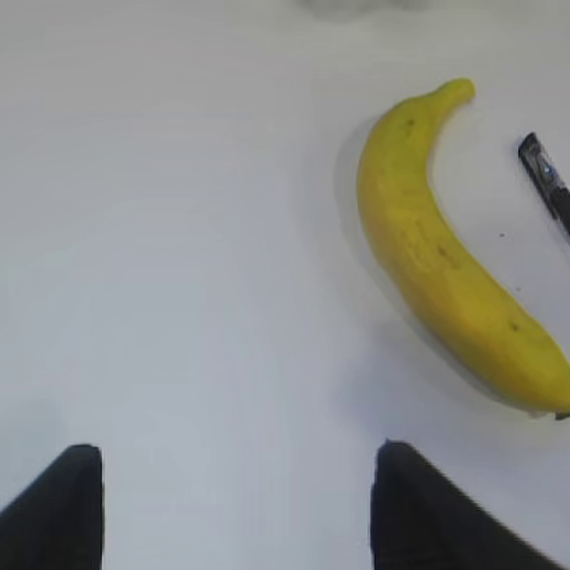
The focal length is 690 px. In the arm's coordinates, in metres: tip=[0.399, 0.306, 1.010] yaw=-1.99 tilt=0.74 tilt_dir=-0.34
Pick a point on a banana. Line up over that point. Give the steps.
Banana: at (460, 264)
Spot straight below the gripper: (264, 550)
Error right in the image ≈ 0.099 m
Error up in the image ≈ 0.134 m
Image right, in the arm's axes = (cos(yaw), sin(yaw)) = (cos(-1.99), sin(-1.99)) = (-0.407, -0.913)
Image up, in the arm's axes = (-sin(yaw), cos(yaw)) = (0.913, -0.407)
Move = error right * image right + error up * image up = 0.099 * (-0.407, -0.913) + 0.134 * (0.913, -0.407) = (0.082, -0.145) m
New position = tip + move = (0.399, 0.306) + (0.082, -0.145) = (0.481, 0.161) m
Length of the move = sqrt(0.082^2 + (-0.145)^2) = 0.167 m
Lined up already (within 0.02 m)? 0.167 >= 0.02, so no
